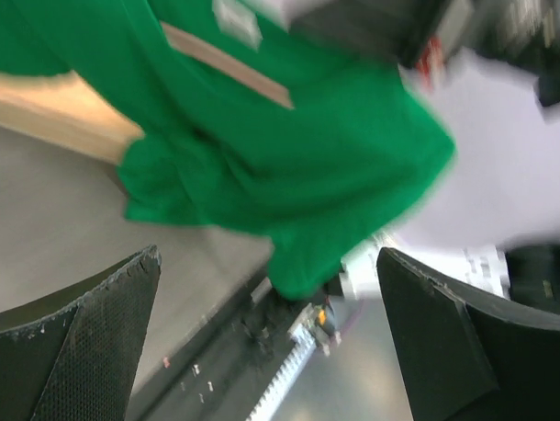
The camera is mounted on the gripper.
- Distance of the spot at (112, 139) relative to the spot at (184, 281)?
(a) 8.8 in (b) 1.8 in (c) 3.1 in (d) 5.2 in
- (a)
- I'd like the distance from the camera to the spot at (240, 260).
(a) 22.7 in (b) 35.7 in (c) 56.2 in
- (a)
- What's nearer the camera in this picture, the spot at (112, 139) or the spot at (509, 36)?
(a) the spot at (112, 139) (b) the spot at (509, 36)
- (b)
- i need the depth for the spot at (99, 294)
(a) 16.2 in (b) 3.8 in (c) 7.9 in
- (b)
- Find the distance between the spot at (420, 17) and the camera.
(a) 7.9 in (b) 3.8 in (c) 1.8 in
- (a)
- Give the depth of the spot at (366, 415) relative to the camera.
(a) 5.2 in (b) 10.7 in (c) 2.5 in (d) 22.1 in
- (d)
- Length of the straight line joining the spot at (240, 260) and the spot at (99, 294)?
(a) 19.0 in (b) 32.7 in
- (a)
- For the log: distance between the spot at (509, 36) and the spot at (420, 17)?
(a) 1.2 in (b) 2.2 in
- (b)
